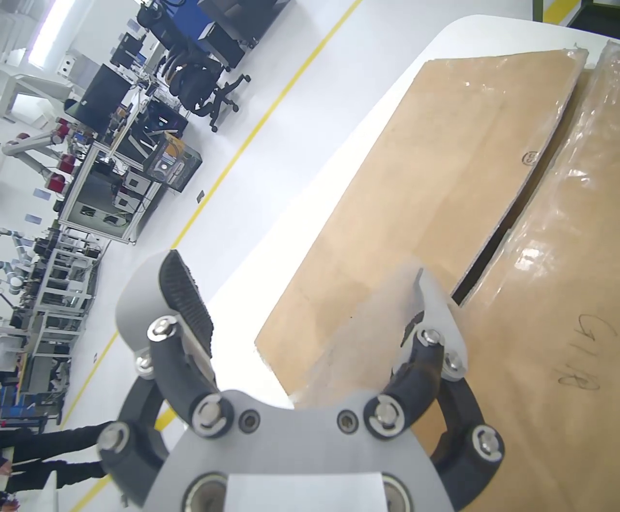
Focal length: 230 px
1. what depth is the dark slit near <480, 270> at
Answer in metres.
approx. 0.14 meters
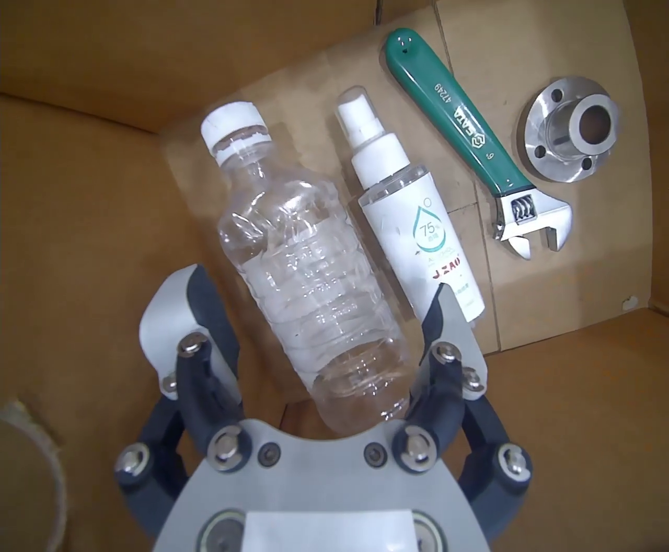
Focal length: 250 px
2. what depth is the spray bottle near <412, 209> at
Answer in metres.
approx. 0.13 meters
